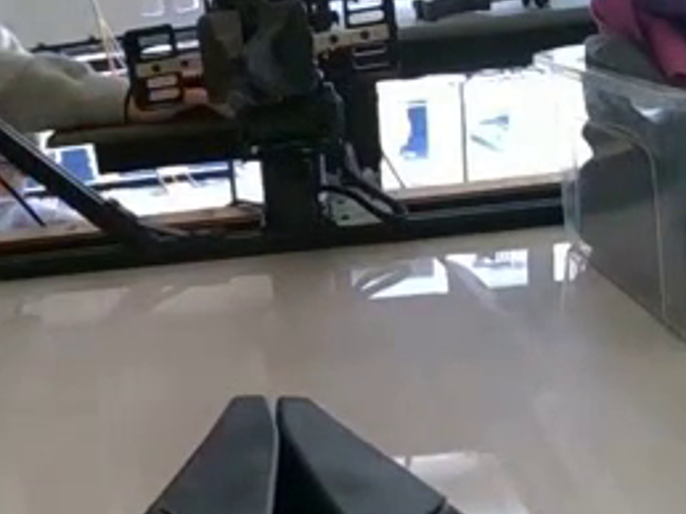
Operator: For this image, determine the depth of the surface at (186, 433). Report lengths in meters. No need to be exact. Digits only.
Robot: 0.47
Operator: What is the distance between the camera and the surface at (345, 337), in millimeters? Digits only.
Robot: 581
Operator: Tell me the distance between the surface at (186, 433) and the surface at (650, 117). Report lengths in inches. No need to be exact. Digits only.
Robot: 13
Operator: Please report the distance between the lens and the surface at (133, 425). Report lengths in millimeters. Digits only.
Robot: 482
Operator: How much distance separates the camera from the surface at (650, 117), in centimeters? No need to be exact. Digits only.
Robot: 55
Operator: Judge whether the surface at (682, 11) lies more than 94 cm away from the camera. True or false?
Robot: False.
